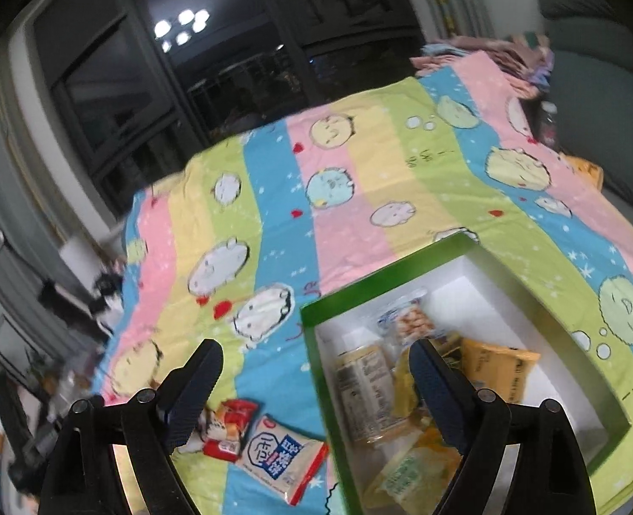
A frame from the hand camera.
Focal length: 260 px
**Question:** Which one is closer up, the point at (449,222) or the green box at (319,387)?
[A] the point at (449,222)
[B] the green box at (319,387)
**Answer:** B

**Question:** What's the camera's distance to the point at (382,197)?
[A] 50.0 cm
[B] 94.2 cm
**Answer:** A

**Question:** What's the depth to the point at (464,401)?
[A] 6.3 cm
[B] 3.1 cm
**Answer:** A

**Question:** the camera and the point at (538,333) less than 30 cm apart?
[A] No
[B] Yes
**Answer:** B

